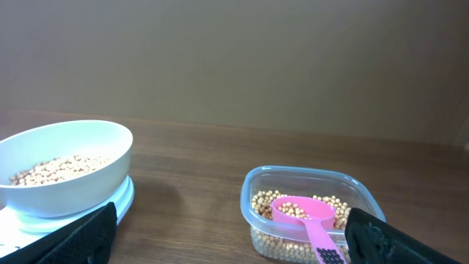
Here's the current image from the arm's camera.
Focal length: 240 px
The lateral move that lines the hand up with the white bowl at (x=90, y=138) is 227 mm left.
Aligning the claw with the scale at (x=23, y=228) in the gripper's frame takes 240 mm left and 142 mm down.
Right now, the pink scoop is 246 mm from the gripper tips.
Depth-wise, along the approach, the white bowl lies in front of the fingers by 263 mm.
Only counting the approach direction, the scale is forward of the fingertip plane by 126 mm.
